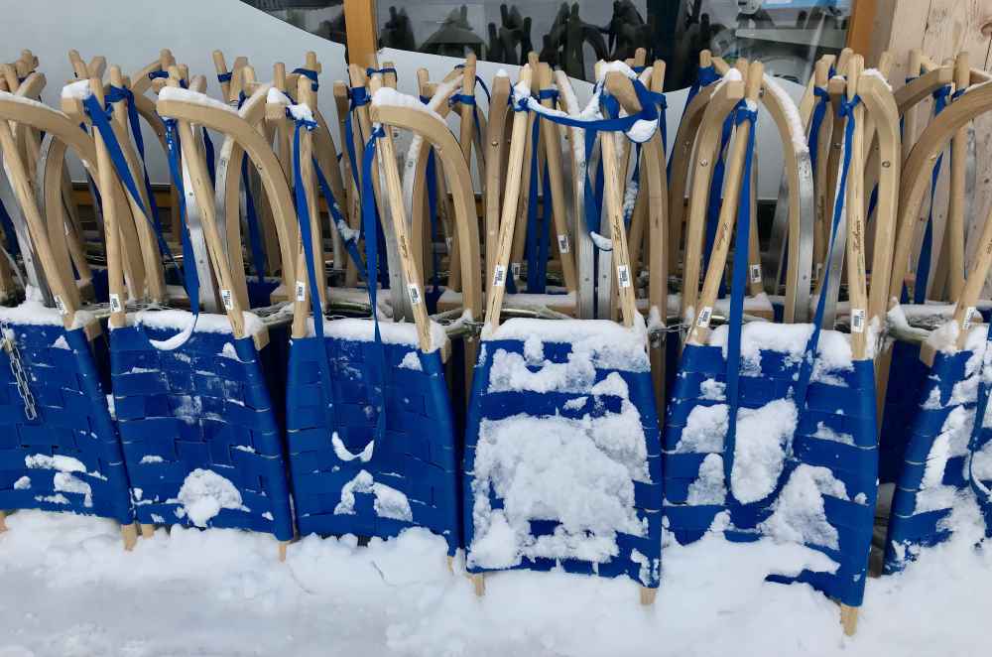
Prompt: How far is the blue fabric loop seen at x=122, y=165 away from the blue woven seat seen at x=803, y=452?
Response: approximately 1.37 m

Prompt: distance camera the blue plastic webbing strap seen at x=738, y=288
Response: approximately 1.49 m

Prompt: Please verify whether the lens is less than 3.6 m from the blue woven seat seen at x=803, y=452. Answer yes or no.
Response: yes

Prompt: What distance separates the blue fabric loop seen at x=122, y=165 from the camera?
Response: approximately 1.60 m

Prompt: Can you tell how far point x=763, y=453 is from the camera?
Response: approximately 1.57 m

Prompt: Distance from camera to point x=596, y=407: does it exceed 0.7 m? Answer yes or no.
Response: yes

Prompt: How far does point x=442, y=419 lie from the point of view of this shot?
Response: approximately 1.61 m

Prompt: Along the viewing direction, how far away is point x=751, y=480?
Response: approximately 1.59 m

